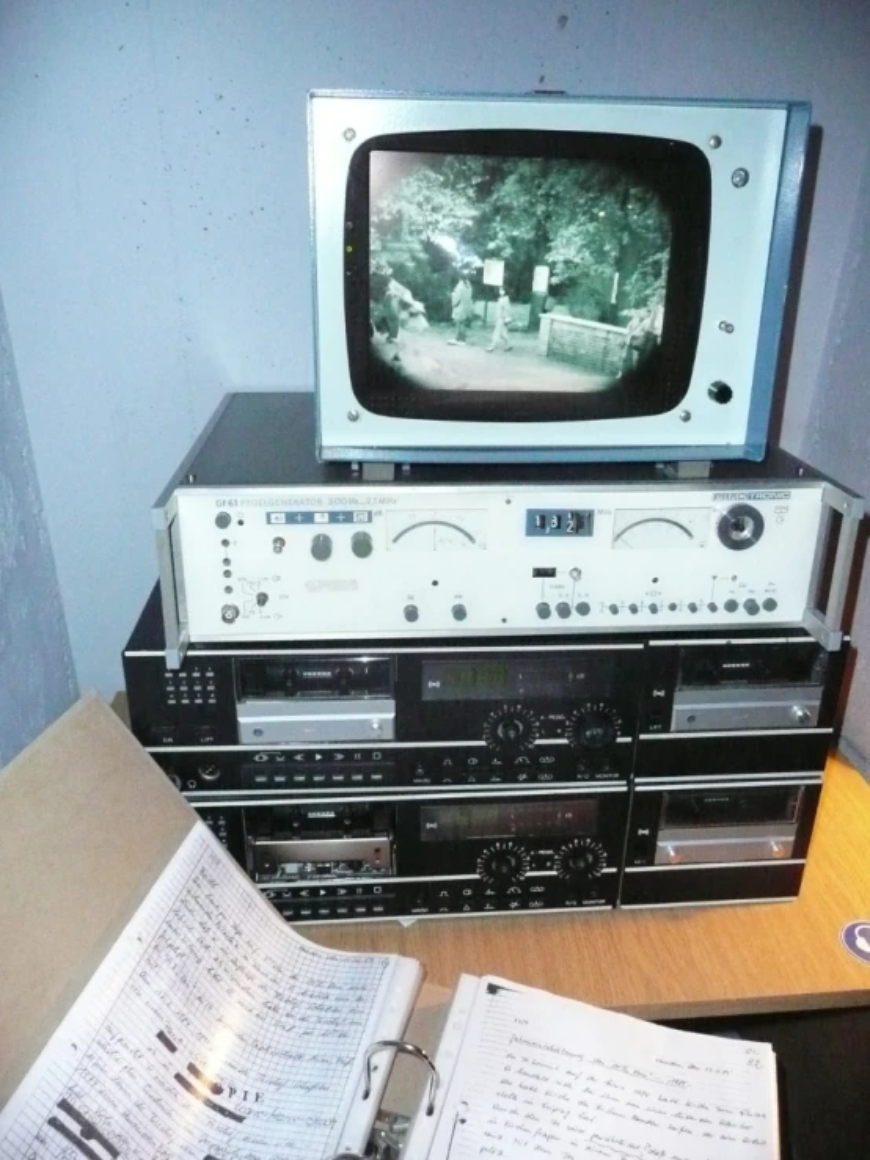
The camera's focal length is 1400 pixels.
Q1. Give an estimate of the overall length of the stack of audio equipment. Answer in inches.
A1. roughly 18.7 inches

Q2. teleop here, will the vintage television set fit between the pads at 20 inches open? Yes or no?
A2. yes

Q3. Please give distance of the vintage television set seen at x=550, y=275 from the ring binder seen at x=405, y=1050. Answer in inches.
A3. roughly 18.7 inches

